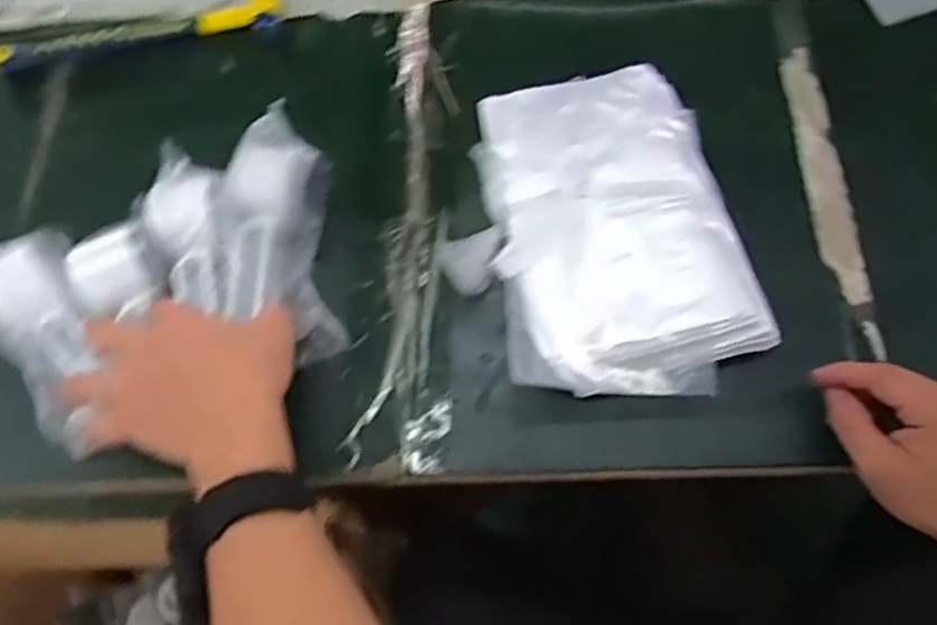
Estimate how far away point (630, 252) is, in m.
0.503
